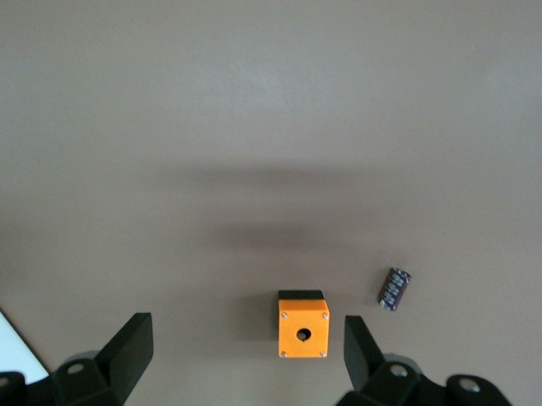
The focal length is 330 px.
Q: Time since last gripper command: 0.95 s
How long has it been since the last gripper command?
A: It has been 0.95 s since the last gripper command.
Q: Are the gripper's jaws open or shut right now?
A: The gripper is open, with a wide gap between its two jaws.
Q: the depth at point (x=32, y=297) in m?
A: 0.519 meters.
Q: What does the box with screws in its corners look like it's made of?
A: Probably hard plastic
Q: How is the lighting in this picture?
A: The lighting is soft and somewhat dim, with blurry shadows on the surface.
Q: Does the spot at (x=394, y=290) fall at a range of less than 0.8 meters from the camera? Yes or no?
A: Yes.
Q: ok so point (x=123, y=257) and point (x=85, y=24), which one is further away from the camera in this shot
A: Point (x=123, y=257).
